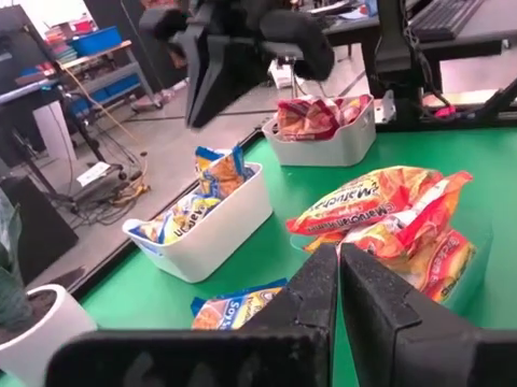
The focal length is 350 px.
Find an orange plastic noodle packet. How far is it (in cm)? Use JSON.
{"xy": [373, 197], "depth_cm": 32.6}
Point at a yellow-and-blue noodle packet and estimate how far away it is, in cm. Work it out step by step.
Position in the image: (165, 229)
Endpoints: (147, 239), (212, 198)
Apparent span = √((212 - 147)² + (239 - 198)²) = 77 px
Real span ≈ 10.8 cm
Distance from the camera = focal length × real span / apparent span = 350 × 10.8 / 77 = 49.1 cm
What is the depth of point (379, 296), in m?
0.070
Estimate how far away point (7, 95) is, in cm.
265.4
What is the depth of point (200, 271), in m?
0.475
